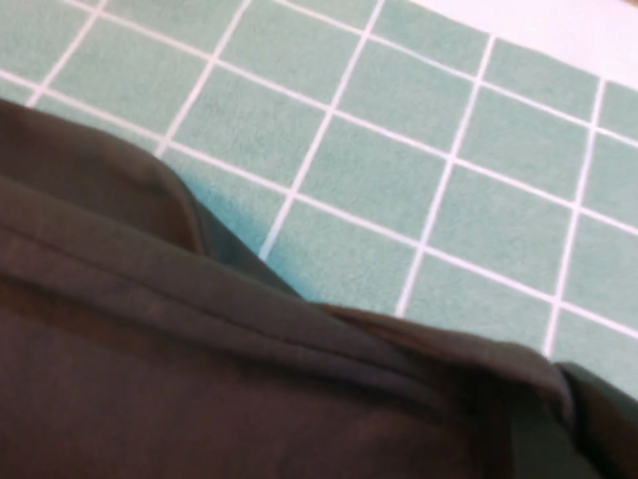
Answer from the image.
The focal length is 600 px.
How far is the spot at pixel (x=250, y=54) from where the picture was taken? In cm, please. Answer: 22.4 centimetres.
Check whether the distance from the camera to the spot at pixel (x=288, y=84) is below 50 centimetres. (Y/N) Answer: Y.
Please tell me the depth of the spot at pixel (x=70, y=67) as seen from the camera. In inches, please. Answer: 8.3 inches.
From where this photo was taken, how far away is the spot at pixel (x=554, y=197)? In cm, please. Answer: 21.5 centimetres.
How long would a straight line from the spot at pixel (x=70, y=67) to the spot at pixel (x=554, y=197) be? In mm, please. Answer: 176 millimetres.
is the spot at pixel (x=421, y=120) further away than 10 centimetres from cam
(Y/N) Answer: Y.
